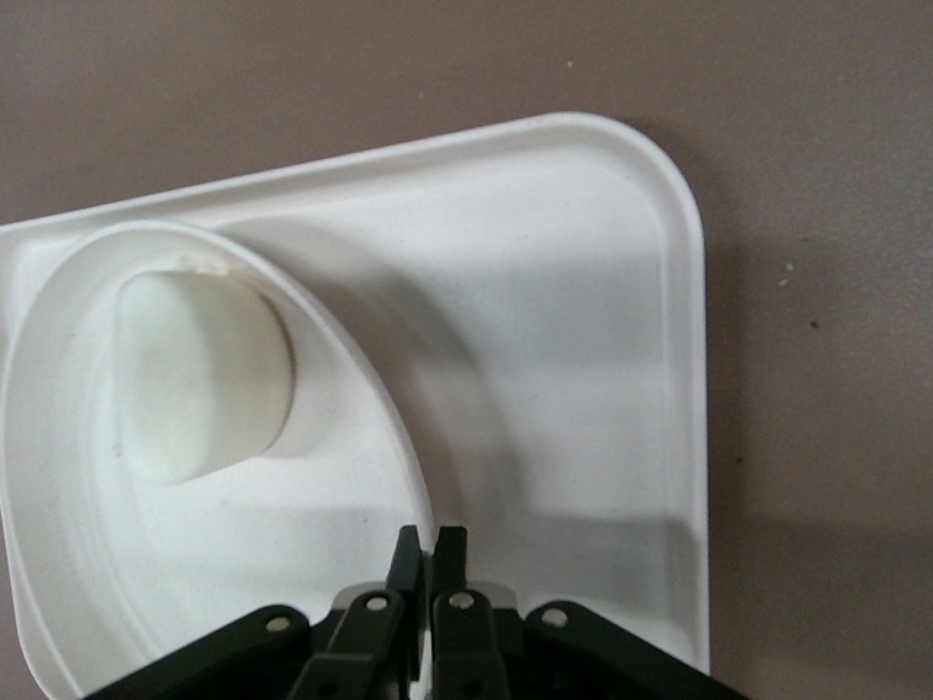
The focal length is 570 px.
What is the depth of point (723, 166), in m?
0.13
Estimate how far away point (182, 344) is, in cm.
15.6
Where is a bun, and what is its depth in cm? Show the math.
Location: (196, 379)
Edges: (203, 273), (203, 474)
Size in the image = 474 - 273 = 201 px
Real size ~ 6.0 cm
Depth = focal length * real size / size in the image = 570 * 6.0 / 201 = 17.0 cm
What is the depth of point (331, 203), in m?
0.17
